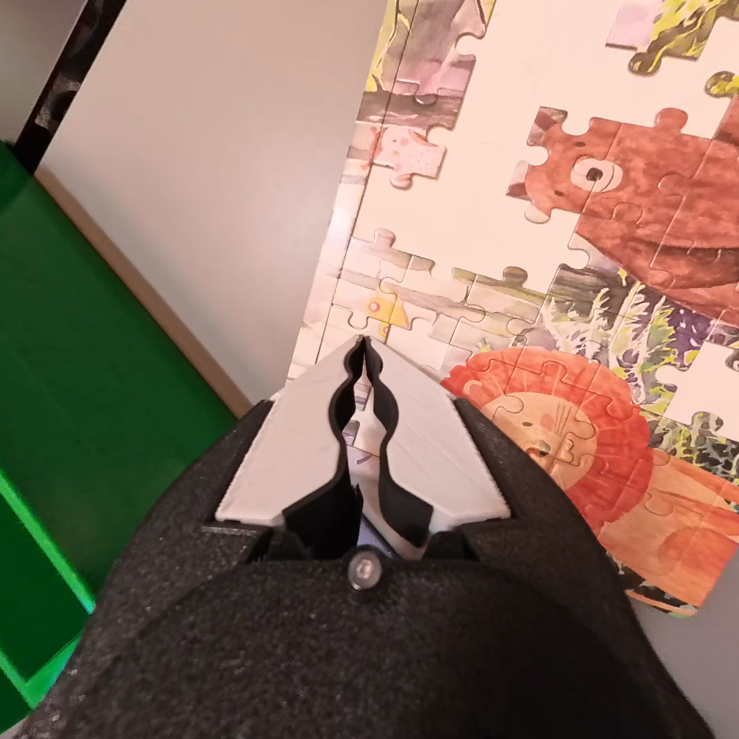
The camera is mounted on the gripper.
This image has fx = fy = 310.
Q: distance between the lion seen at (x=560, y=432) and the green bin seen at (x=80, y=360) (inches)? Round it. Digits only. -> 8
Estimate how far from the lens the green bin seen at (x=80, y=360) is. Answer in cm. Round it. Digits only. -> 13
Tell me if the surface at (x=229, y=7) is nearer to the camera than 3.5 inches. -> No
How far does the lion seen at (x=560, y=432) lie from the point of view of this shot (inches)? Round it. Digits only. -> 6
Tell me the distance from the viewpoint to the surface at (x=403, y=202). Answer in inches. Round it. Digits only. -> 6
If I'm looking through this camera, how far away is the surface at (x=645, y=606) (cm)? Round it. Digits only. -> 14
